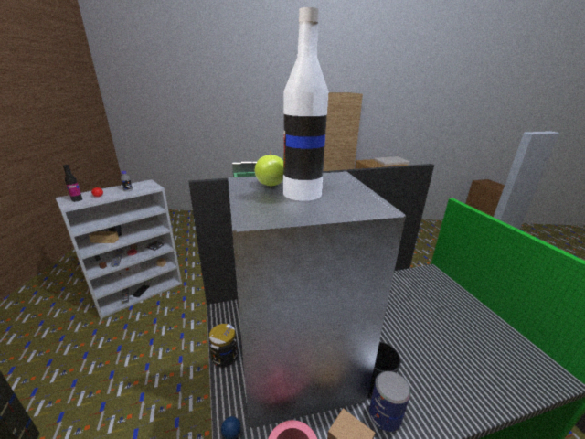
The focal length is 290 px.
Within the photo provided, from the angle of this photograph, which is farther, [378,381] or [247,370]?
[378,381]

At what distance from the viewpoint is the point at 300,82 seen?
0.460 m

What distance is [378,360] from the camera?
2.529 feet

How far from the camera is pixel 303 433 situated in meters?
0.602

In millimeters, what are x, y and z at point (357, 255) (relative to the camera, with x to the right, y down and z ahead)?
(113, 62, 499)

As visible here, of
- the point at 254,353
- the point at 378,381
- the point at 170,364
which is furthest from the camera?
the point at 170,364

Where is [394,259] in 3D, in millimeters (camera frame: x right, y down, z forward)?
(184, 72, 522)

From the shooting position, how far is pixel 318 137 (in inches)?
19.57

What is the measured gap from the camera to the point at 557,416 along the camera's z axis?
32.66 inches

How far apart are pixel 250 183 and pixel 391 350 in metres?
0.554

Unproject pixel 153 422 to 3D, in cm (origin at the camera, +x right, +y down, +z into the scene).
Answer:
(-71.7, 104.2, 148.4)

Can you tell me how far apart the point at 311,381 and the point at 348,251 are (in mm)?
329

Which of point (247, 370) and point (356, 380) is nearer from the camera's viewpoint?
point (247, 370)

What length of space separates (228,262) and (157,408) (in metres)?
1.062

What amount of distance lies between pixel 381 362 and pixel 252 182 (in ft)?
1.909

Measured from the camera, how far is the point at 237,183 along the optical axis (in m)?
0.623

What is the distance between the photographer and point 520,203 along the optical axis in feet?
5.884

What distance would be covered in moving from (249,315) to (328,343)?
0.186 meters

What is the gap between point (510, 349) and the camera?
0.851m

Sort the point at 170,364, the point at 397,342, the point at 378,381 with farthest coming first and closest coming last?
the point at 170,364, the point at 397,342, the point at 378,381

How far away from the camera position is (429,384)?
749 millimetres

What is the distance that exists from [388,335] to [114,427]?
1492mm
